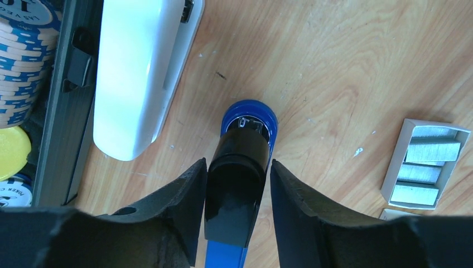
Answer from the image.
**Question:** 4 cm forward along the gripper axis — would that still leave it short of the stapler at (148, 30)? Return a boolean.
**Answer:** False

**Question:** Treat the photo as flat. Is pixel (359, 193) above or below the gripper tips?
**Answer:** Below

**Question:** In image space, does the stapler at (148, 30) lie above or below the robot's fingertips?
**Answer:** Above

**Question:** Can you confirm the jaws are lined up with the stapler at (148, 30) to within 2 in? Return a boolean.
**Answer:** False

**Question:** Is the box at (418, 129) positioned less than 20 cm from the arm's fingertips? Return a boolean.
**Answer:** True

